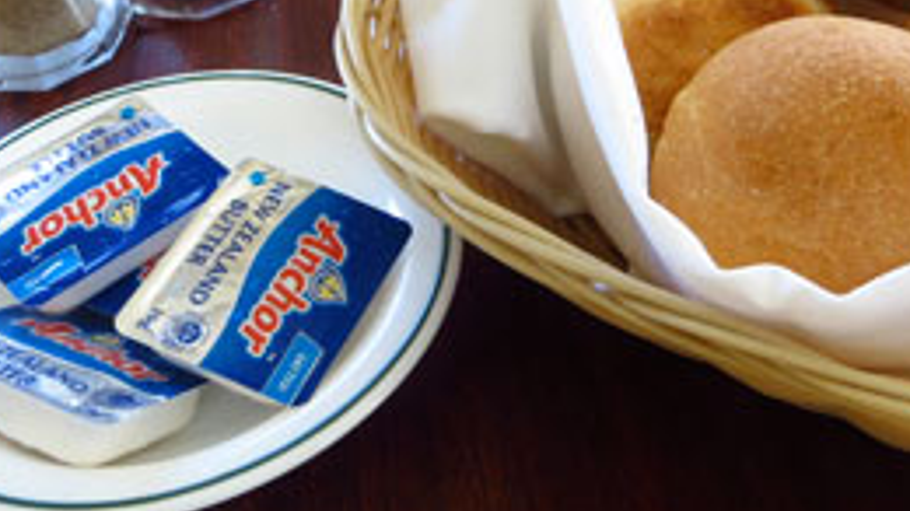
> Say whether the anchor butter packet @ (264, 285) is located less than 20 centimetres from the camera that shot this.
no
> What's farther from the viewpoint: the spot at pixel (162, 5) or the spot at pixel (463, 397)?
the spot at pixel (162, 5)
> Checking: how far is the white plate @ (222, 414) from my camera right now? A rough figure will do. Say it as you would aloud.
thirty-three centimetres
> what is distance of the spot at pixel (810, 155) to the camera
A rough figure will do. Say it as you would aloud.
thirty-two centimetres
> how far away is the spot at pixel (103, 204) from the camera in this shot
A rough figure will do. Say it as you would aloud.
thirty-six centimetres
